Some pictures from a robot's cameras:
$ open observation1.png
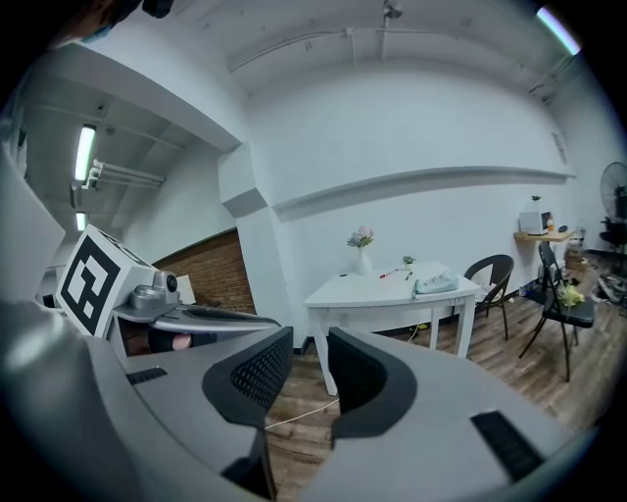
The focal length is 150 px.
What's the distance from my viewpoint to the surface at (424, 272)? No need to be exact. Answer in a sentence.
The range from the camera to the surface at (424, 272) is 74 cm.
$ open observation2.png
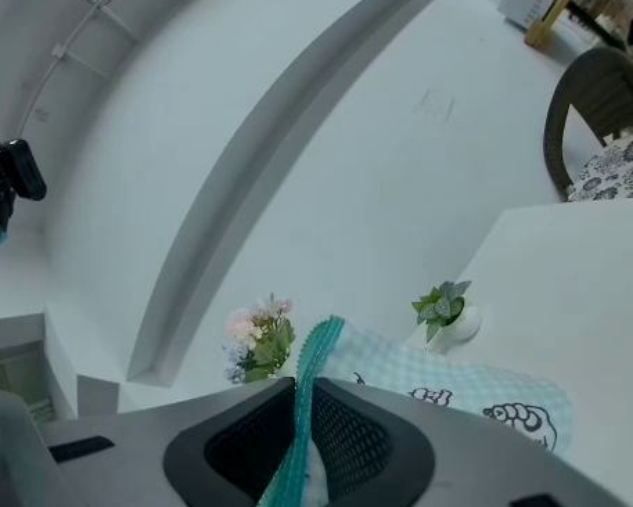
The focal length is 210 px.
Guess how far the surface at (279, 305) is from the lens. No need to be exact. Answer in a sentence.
The surface at (279, 305) is at a depth of 44 cm.
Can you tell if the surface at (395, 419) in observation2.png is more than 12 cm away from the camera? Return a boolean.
False
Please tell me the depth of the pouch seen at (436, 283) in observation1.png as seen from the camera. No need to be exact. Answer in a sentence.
The pouch seen at (436, 283) in observation1.png lies at roughly 48 cm from the camera.
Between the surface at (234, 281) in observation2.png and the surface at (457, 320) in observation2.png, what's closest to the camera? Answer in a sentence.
Between the surface at (457, 320) in observation2.png and the surface at (234, 281) in observation2.png, the nearer to the camera turns out to be the surface at (457, 320) in observation2.png.
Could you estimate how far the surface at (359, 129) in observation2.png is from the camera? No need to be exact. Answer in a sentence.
The distance from the camera to the surface at (359, 129) in observation2.png is 70 cm.
